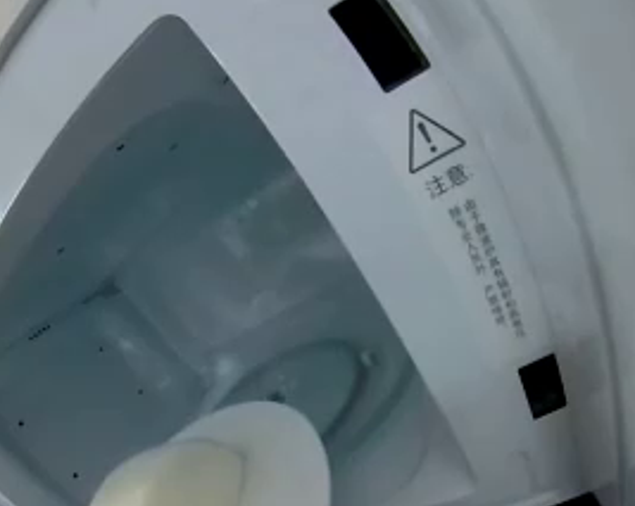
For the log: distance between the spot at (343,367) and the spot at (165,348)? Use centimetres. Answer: Straight line: 24.9 centimetres.
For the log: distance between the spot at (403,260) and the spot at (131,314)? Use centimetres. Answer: Straight line: 38.0 centimetres.
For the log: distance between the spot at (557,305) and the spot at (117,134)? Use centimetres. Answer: Straight line: 13.7 centimetres.
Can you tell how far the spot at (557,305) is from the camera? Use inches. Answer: Its depth is about 3.3 inches.
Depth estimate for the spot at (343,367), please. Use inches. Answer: It's roughly 10.0 inches from the lens.
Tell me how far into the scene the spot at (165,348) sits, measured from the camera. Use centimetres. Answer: Roughly 39.4 centimetres.
